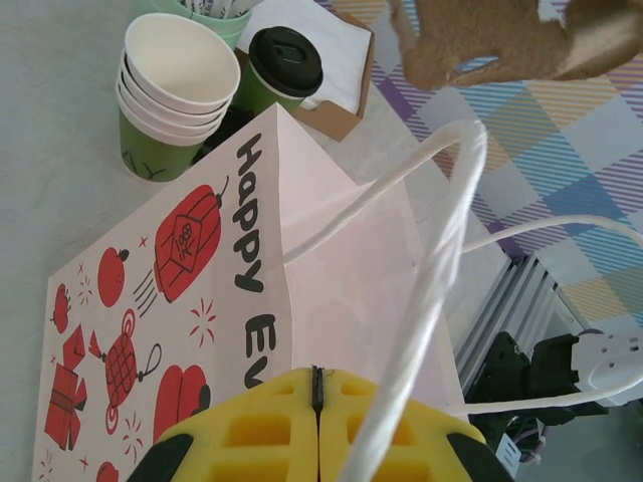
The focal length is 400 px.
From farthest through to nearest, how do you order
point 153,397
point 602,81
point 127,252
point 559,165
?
point 559,165 > point 602,81 > point 127,252 > point 153,397

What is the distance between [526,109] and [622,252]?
0.950 feet

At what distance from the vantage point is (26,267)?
33.6 cm

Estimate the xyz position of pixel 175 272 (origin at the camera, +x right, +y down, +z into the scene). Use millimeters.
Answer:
(-67, 15, 189)

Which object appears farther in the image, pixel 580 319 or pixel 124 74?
pixel 580 319

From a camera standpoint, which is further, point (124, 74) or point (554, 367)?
point (554, 367)

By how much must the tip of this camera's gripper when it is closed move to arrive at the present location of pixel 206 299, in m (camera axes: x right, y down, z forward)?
(-0.047, -0.011, 0.074)

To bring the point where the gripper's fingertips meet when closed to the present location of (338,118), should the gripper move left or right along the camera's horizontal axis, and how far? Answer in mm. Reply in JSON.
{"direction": "right", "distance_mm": 31}

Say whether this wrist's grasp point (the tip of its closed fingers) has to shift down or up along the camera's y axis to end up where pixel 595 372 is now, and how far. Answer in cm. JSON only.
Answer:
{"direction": "down", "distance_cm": 10.0}

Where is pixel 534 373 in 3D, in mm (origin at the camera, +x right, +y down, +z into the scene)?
(262, 156, 467)

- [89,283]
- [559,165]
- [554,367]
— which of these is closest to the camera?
[89,283]

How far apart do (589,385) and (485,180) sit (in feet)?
1.393

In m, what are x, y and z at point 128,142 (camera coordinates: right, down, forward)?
(-0.174, -0.093, 0.364)

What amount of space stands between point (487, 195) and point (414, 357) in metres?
0.763

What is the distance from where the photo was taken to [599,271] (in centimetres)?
69.4

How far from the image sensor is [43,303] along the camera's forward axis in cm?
33.3

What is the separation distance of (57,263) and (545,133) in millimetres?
699

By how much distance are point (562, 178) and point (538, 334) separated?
10.51 inches

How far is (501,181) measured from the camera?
0.721 m

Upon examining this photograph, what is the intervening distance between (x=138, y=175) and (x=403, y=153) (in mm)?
430

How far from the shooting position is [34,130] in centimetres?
38.2

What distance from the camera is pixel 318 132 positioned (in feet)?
1.902

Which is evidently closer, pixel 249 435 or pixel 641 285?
pixel 249 435

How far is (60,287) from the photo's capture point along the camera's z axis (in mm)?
293

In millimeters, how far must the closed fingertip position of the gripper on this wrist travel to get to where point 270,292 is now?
55

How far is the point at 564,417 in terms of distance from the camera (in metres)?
0.437

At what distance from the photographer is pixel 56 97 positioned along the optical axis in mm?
404
